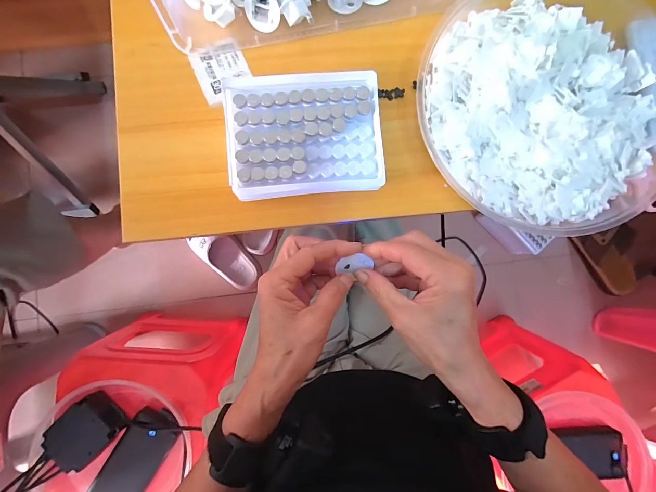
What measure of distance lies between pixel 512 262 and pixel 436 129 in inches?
25.65

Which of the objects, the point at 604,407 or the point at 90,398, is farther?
the point at 604,407

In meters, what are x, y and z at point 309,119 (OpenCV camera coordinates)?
(-0.015, -0.106, 0.259)

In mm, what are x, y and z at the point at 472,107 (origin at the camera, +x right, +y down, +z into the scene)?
(130, -125, 279)

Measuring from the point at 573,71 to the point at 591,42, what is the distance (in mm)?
34

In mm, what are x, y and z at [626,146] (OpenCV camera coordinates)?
(273, -91, 283)

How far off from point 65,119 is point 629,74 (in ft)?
3.834

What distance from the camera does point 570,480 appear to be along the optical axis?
9.34 inches

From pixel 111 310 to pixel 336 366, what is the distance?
2.371 feet

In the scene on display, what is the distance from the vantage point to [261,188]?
26.5 cm

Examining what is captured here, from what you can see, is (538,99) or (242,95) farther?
(538,99)

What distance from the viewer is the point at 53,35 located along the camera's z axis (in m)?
0.666

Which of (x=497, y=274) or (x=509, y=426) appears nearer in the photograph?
(x=509, y=426)

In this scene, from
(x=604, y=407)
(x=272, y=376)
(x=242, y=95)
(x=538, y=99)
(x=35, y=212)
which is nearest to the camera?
(x=272, y=376)

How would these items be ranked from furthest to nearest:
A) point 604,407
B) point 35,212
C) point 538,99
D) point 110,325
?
point 110,325, point 604,407, point 35,212, point 538,99

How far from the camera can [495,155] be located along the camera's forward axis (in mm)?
285

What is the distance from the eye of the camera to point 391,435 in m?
0.291

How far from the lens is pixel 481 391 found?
23.1 centimetres

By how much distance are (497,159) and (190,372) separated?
1.745 feet

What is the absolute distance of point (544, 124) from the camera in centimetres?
27.9

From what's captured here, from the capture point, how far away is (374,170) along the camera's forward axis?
0.268m

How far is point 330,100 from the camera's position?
0.855 ft

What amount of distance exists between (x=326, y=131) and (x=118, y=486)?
581mm
